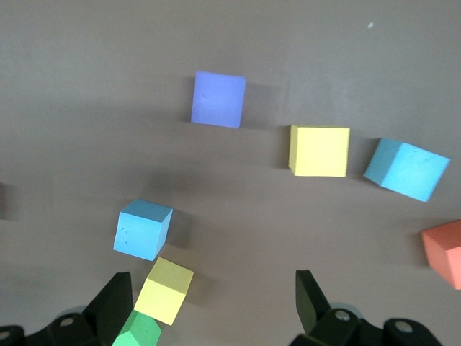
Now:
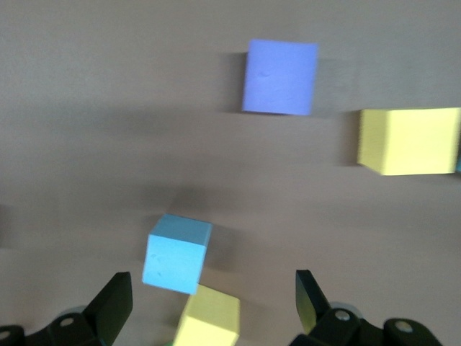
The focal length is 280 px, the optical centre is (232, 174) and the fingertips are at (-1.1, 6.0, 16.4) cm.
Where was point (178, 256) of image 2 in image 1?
[141, 229]
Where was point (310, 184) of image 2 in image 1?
[251, 181]
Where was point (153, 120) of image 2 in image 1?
[129, 124]
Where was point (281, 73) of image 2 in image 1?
[218, 96]
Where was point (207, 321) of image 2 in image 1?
[162, 283]
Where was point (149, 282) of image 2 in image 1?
[118, 249]
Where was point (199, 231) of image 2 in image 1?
[161, 213]
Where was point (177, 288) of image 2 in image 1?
[139, 255]
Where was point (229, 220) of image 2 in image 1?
[186, 206]
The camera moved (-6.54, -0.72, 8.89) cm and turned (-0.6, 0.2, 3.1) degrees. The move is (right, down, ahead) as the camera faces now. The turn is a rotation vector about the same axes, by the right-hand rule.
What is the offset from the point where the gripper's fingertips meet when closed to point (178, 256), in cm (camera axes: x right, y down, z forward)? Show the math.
In image 1: (141, 229)
Lens distortion: small
With the camera's turn undone = (141, 229) rotated by (0.6, -0.2, -3.1) degrees = (143, 231)
Shift in x = 143 - 178 = -35 px
Pixels from centre = 143 - 232 = -89 px
Depth = (focal length * move right - pixels from centre * move ahead) / shift = (280 * (-6.54) - (-89) * 8.89) / (-35) = (-1831.2 - (-791.21)) / (-35) = -1039.99 / (-35) = 29.7 cm
Right of the camera = (x - centre x) * depth / focal length = (178 - 232) * 29.7 / 280 = -5.7 cm
Down from the camera = (y - centre y) * depth / focal length = (256 - 174) * 29.7 / 280 = 8.7 cm
From the fingertips = (right, down, depth) - fingertips = (-5.7, 8.7, 29.7) - (-1.1, 6.0, 16.4) = (-4.6, 2.7, 13.3) cm
If I closed now, would that point be between the fingertips? no
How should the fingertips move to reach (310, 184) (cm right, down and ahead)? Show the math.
In image 1: (251, 181)
Lens distortion: small
With the camera's turn undone = (251, 181) rotated by (0.6, -0.2, -3.1) degrees = (250, 177)
Shift in x = 250 - 310 = -60 px
Pixels from centre = 250 - 232 = 18 px
Depth = (focal length * move right - pixels from centre * move ahead) / shift = (280 * (-6.54) - 18 * 8.89) / (-60) = (-1831.2 - 160.02) / (-60) = -1991.22 / (-60) = 33.2 cm
Right of the camera ≈ 9.4 cm
Down from the camera ≈ 1.3 cm
From the fingertips = (right, down, depth) - fingertips = (9.4, 1.3, 33.2) - (-1.1, 6.0, 16.4) = (10.5, -4.7, 16.8) cm
If I closed now, would that point be between the fingertips? no
